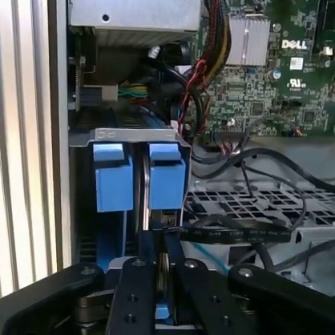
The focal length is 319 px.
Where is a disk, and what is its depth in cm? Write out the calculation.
Pixel: (167, 176)
Edges: (150, 176), (187, 176)
Span in the image = 187 − 150 = 37 px
Physical span ≈ 2.2 cm
Distance from the camera = focal length × physical span ÷ span in the image = 319 × 2.2 ÷ 37 = 19.0 cm
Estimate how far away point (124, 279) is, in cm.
9.7
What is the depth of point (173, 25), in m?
0.153
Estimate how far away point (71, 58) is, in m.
0.175
